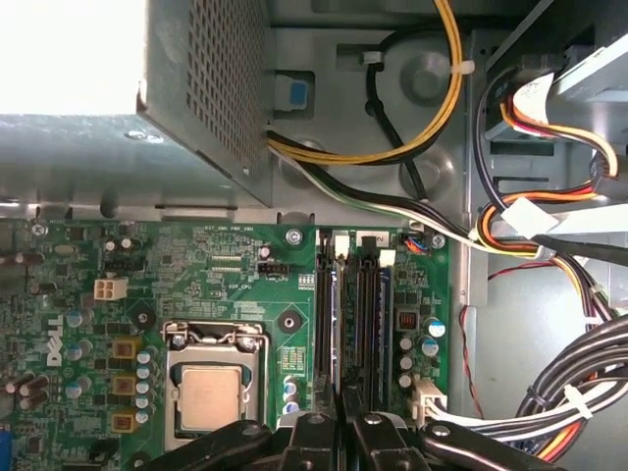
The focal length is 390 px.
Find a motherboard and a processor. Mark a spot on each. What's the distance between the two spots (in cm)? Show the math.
Motherboard: at (226, 274), depth: about 19.9 cm
Processor: at (210, 397), depth: about 19.2 cm
Offset across the image: about 6.1 cm
Depth offset = 19.9 - 19.2 = 0.7 cm
Distance = sqrt(offset across the image^2 + depth offset^2) = sqrt(6.1^2 + 0.7^2) = 6.1 cm
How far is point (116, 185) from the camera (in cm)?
13.9
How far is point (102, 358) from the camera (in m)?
0.198
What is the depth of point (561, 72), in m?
0.136
